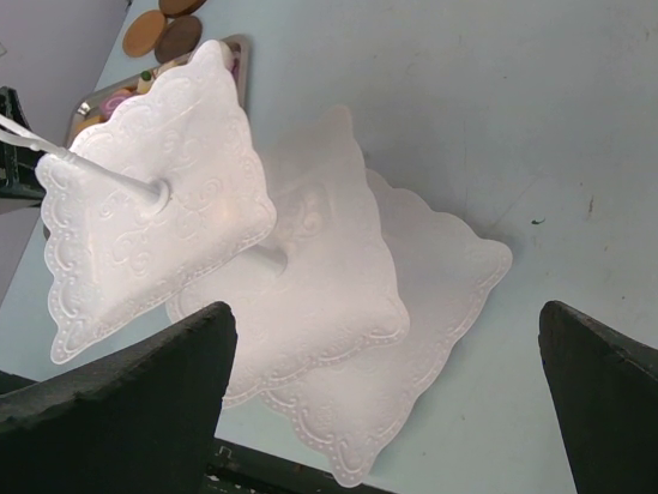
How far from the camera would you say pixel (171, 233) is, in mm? Its depth is about 292 mm.
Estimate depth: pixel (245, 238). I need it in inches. The depth is 10.0 in.
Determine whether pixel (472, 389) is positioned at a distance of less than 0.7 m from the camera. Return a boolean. True
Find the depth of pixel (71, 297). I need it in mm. About 305 mm.
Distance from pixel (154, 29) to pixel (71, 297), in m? Roughly 0.689 m in a straight line.
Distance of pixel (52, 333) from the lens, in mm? Depth: 721 mm.
